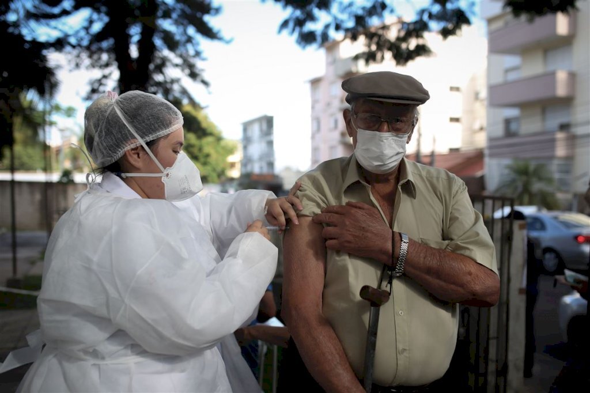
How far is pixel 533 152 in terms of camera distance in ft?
82.9

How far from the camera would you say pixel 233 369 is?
2.03 m

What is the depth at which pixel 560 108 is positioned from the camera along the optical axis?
23.8 metres

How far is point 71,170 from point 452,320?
16.1 meters

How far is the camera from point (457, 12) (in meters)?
6.24

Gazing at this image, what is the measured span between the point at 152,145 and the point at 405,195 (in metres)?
1.00

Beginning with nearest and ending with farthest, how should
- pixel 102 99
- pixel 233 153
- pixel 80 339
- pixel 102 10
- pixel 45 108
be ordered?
1. pixel 80 339
2. pixel 102 99
3. pixel 102 10
4. pixel 45 108
5. pixel 233 153

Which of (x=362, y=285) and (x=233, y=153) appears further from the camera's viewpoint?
(x=233, y=153)

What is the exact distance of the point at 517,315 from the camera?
13.5 ft

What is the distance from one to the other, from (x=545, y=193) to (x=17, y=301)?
2194 cm

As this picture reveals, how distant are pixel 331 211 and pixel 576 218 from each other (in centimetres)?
1408

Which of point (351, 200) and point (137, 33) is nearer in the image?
point (351, 200)

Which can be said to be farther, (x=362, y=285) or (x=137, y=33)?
(x=137, y=33)

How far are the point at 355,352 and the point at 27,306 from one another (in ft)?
25.9

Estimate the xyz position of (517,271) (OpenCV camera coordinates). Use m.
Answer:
(1.79, 0.60, 4.04)

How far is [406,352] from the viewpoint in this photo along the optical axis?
6.10ft

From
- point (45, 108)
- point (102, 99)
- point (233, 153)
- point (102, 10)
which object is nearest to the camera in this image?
point (102, 99)

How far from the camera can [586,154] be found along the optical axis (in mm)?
23781

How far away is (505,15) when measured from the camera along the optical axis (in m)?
21.5

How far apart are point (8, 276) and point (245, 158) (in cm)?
630

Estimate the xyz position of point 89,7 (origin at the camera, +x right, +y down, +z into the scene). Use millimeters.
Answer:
(-2523, -2311, 6145)

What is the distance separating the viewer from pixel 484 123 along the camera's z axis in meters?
27.8

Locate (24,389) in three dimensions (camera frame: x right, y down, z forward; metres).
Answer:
(-0.90, 0.64, 1.67)
